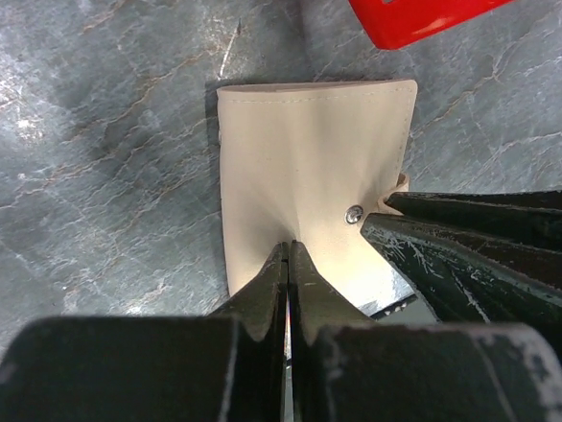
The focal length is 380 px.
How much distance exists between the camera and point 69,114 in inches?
4.48

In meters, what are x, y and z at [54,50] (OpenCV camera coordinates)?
(-0.064, -0.045, 0.106)

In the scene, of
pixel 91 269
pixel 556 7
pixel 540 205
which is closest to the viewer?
pixel 540 205

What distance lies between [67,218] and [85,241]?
0.034 ft

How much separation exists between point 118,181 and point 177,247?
3.4cm

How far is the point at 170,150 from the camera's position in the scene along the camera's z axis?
13.0cm

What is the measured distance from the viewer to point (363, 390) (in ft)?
0.100

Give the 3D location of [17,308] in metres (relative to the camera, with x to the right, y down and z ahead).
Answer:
(-0.091, 0.034, 0.133)

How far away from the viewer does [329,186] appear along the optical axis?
145 millimetres

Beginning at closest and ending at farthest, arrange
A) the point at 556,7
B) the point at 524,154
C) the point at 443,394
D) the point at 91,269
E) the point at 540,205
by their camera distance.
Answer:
the point at 443,394 → the point at 540,205 → the point at 91,269 → the point at 556,7 → the point at 524,154

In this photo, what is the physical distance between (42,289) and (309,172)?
10.2 centimetres

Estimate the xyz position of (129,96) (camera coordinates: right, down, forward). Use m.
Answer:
(-0.047, -0.036, 0.118)

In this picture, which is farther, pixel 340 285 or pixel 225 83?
pixel 340 285

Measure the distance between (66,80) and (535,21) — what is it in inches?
7.90

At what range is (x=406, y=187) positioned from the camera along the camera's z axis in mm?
165

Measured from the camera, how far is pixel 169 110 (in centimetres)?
12.5

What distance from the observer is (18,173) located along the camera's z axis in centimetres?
11.5

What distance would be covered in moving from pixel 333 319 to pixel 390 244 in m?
0.068

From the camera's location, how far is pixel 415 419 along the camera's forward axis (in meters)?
0.029

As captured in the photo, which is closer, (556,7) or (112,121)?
(112,121)

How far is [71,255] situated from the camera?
5.20 inches

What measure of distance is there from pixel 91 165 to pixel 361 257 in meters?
0.114

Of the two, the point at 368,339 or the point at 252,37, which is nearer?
the point at 368,339
